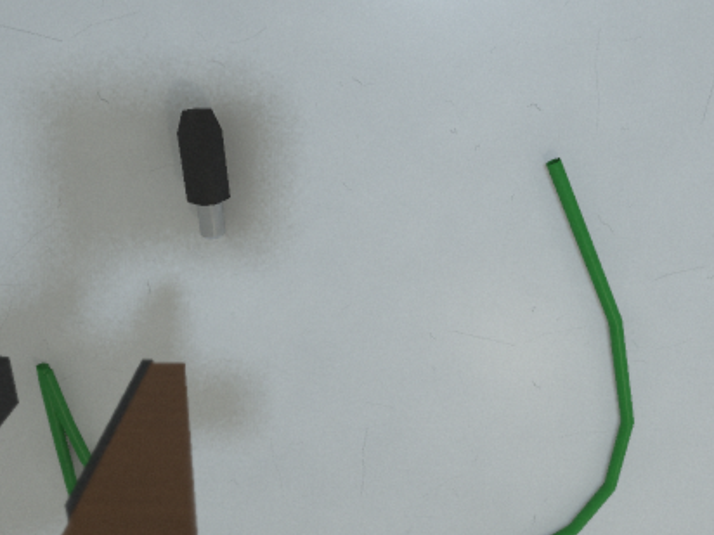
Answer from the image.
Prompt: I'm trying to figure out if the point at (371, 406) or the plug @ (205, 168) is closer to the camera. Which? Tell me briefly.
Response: The plug @ (205, 168) is closer.

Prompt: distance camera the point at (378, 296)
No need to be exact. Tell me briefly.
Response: Close to 24 cm.

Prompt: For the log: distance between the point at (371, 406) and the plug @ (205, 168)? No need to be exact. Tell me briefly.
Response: That's roughly 12 cm.

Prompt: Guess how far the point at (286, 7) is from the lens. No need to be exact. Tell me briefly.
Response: It's 20 cm away.

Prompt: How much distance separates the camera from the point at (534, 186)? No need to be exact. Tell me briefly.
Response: It's roughly 22 cm from the lens.

